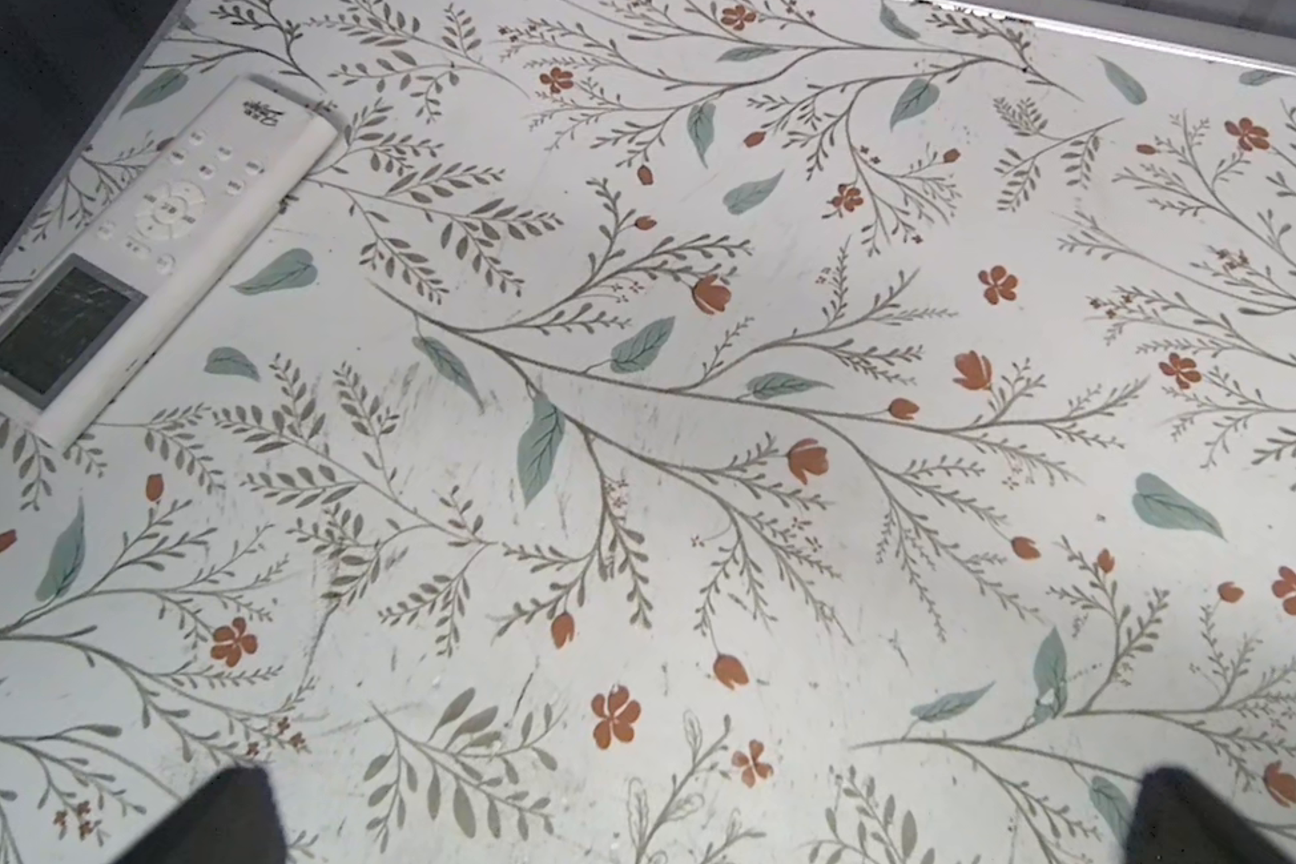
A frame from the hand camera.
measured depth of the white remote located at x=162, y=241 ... 34.7 cm
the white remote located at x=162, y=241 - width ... 5.3 cm
